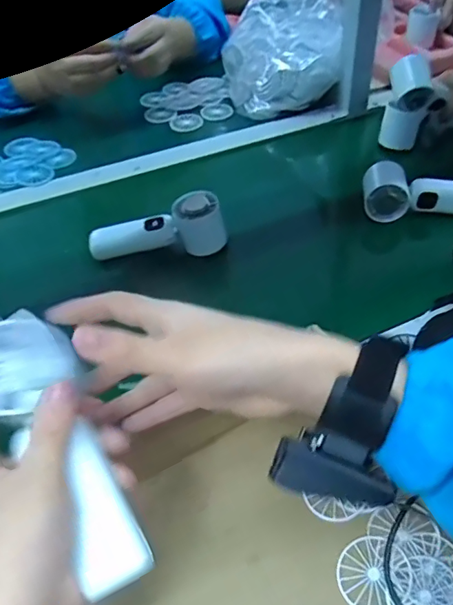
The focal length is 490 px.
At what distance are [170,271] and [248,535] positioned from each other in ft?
1.244

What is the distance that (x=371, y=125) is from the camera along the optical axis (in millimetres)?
825

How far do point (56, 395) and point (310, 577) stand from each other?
0.260 metres

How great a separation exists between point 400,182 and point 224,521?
1.497 ft

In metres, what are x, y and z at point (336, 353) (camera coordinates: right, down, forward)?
(0.059, 0.028, 0.255)

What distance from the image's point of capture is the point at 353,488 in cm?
26.7

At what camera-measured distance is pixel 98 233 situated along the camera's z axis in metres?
0.594

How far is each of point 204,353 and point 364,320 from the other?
2.309 ft

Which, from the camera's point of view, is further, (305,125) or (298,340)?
(305,125)

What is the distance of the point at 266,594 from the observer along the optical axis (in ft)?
1.191

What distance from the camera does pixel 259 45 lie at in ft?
2.685

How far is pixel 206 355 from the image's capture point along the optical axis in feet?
0.845

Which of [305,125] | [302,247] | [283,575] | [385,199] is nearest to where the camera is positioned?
[283,575]

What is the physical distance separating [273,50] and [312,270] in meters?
0.369

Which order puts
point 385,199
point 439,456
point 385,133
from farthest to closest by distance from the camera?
point 385,133 → point 385,199 → point 439,456

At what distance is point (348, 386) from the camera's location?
0.819 ft

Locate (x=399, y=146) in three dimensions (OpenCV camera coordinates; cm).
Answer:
(25.8, -22.9, 72.6)

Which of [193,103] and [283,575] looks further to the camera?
[193,103]

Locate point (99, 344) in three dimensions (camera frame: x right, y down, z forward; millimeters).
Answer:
(-62, 22, 247)

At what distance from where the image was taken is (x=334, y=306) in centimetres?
94.2

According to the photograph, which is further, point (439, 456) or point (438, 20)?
point (438, 20)

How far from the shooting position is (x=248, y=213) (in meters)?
0.942

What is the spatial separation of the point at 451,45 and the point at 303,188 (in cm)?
39.8
